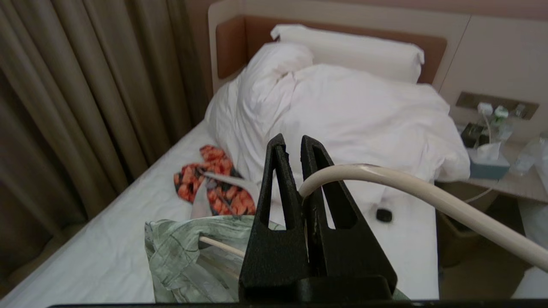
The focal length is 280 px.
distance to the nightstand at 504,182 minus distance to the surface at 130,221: 26.0 cm.
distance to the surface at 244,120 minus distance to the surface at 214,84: -47.6 cm.
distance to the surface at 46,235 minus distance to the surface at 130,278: 75.5 cm.
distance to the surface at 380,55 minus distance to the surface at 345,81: 17.9 cm.
